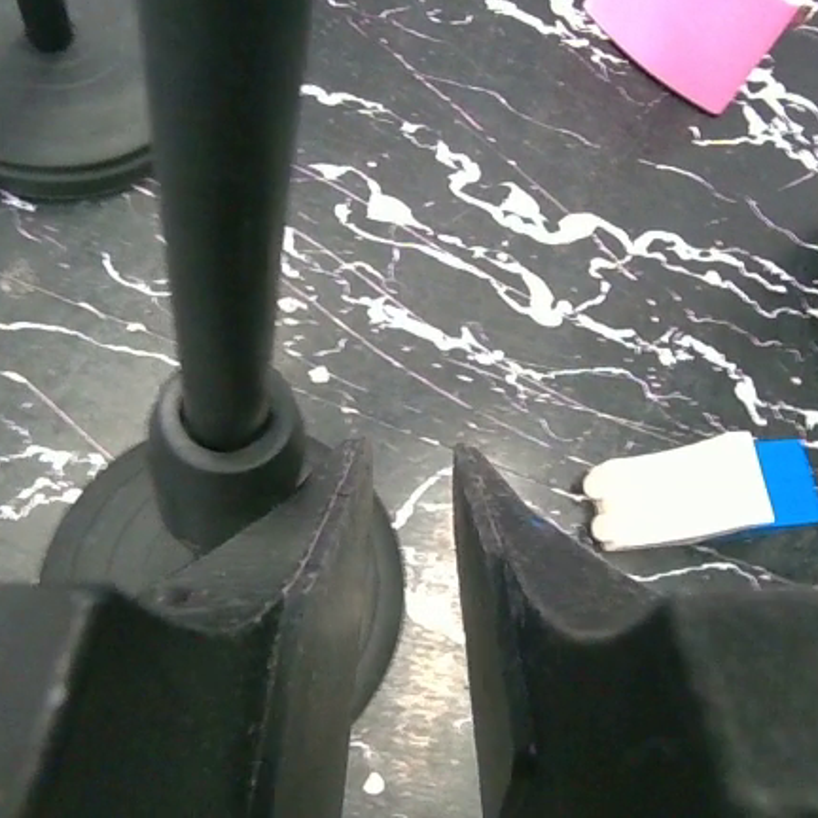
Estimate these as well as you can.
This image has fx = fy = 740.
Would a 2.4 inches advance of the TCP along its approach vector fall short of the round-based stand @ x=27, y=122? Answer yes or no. Yes.
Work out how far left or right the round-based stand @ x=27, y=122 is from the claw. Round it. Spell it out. Left by five inches.
